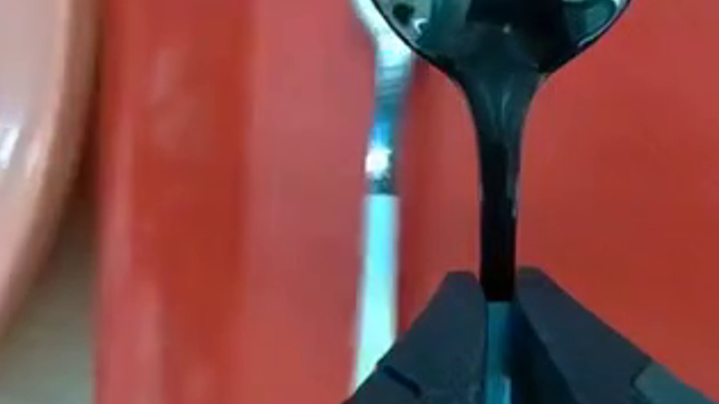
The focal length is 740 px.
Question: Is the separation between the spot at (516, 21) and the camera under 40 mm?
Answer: no

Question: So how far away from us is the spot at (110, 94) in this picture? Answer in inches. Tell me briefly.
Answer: Along the camera's viewing axis, the spot at (110, 94) is 5.8 in out.

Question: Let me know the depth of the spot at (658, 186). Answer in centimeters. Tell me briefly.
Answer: The spot at (658, 186) lies at roughly 13.1 cm from the camera.

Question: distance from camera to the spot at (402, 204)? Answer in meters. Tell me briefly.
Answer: In this image, the depth of the spot at (402, 204) is roughly 0.149 m.

